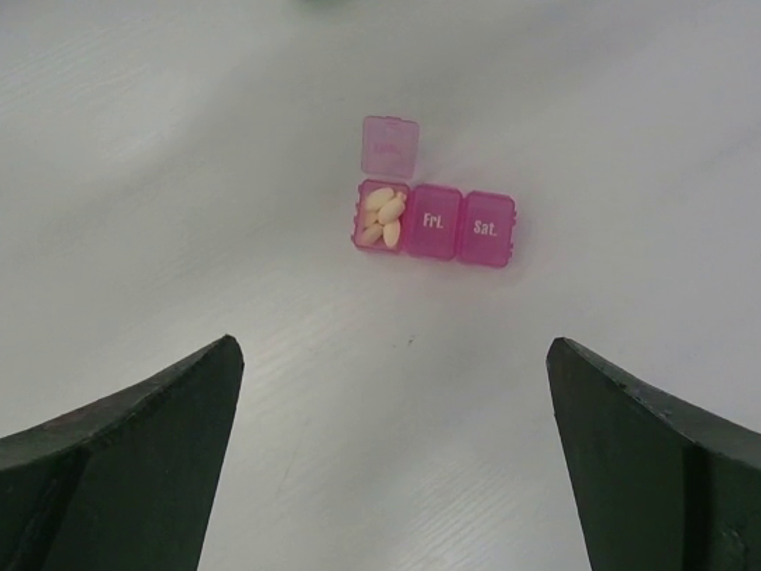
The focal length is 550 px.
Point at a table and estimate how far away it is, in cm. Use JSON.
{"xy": [690, 105], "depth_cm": 33.2}
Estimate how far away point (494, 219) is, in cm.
29.5
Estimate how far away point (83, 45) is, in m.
0.329
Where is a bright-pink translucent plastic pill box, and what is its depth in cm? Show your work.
Pixel: (435, 221)
Edge pixels: (360, 184), (512, 199)
Size in the image = √((512 − 360)² + (199 − 184)²) = 153 px
Physical size ≈ 8.3 cm
Distance from the camera = focal length × physical size / size in the image = 550 × 8.3 / 153 = 29.8 cm
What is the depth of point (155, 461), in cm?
9.7
